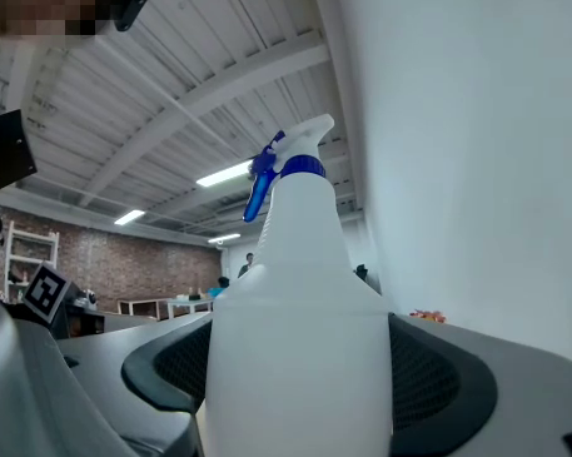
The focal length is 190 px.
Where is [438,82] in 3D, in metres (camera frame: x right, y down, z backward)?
(0.448, -0.437, -0.370)

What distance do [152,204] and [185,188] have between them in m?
1.617

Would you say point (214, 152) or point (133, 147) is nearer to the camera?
point (133, 147)

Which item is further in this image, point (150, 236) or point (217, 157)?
point (150, 236)

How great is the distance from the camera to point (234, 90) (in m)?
1.731

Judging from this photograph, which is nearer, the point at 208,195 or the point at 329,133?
the point at 329,133

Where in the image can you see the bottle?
[298, 372]

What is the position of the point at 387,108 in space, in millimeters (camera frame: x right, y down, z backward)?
(599, -722, -920)

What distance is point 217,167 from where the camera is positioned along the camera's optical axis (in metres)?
3.805

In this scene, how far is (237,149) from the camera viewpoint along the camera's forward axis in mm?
3279

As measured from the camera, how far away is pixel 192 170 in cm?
378.9

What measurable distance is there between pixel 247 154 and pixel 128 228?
5253 millimetres

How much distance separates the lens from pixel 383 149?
1.308 metres

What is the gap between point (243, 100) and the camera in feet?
7.412

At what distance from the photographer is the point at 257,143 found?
3190 mm

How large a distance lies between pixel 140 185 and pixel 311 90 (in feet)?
14.146

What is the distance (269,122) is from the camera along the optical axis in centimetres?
273.0

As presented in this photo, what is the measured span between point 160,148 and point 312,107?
2.672 meters
